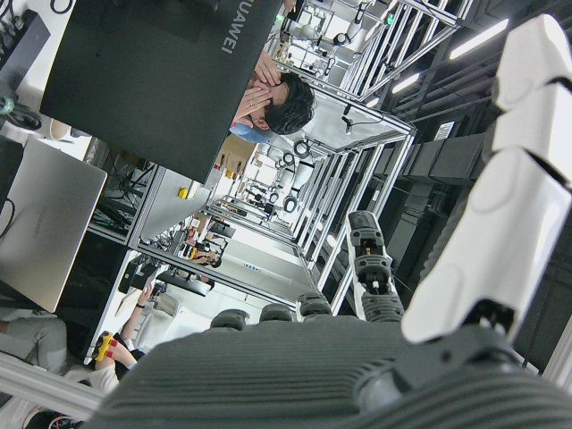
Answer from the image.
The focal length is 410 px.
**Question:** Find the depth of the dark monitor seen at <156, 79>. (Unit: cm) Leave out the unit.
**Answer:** 68.1

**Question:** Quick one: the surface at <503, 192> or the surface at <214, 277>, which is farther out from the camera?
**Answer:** surface at <214, 277>

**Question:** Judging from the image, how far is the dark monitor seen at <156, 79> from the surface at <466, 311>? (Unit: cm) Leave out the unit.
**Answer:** 69.8

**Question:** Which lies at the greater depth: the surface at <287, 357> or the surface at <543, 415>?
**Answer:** surface at <287, 357>

